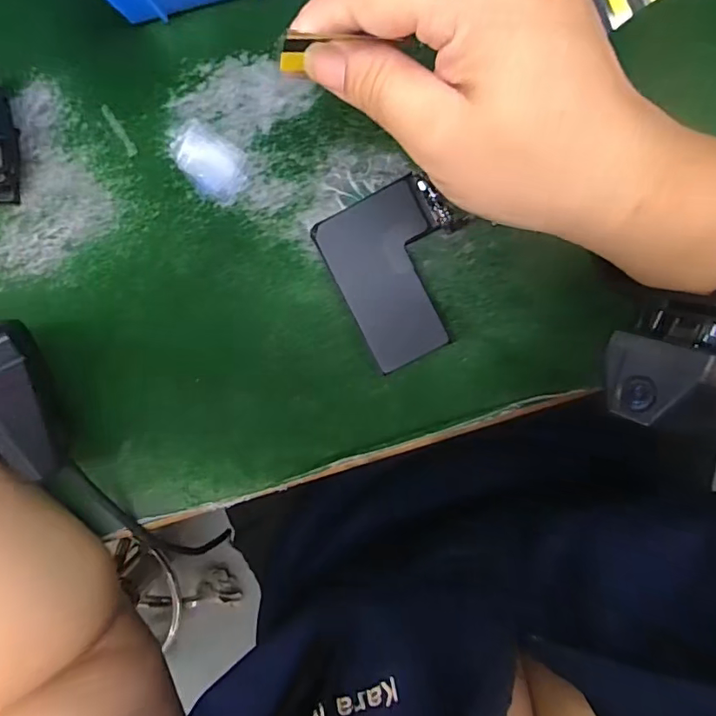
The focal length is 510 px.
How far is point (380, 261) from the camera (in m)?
0.239
